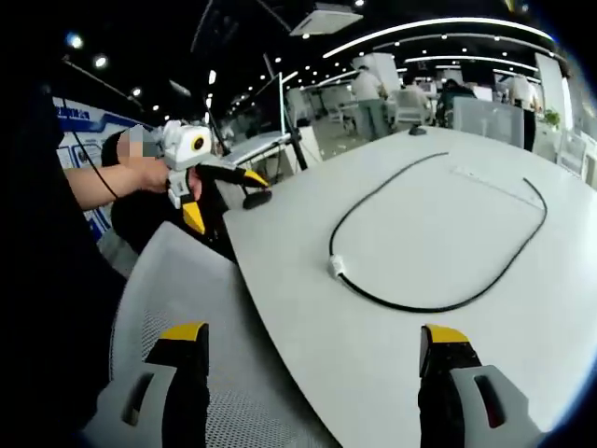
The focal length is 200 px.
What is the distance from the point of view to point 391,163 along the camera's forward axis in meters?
0.516

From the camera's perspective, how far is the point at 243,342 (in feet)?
0.784

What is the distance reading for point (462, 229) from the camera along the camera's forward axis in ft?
0.870

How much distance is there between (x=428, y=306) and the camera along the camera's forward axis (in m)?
0.199

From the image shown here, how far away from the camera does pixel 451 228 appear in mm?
275

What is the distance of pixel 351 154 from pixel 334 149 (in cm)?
249.9

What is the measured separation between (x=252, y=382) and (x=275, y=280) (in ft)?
0.544

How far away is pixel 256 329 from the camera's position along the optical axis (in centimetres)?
25.9

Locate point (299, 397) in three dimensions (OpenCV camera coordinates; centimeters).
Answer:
(-0.8, 19.0, 16.8)

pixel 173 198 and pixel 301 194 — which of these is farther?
pixel 301 194

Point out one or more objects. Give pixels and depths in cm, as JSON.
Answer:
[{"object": "gland", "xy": [336, 267], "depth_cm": 27.9}]

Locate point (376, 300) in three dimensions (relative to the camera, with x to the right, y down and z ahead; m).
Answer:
(0.088, 0.086, 0.230)

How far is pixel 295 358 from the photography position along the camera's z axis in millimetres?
202

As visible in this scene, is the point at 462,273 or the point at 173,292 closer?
the point at 462,273

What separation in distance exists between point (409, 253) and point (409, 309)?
0.312ft

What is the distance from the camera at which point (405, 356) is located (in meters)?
0.165

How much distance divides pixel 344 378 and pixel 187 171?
36.4 centimetres

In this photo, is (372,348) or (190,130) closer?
(372,348)
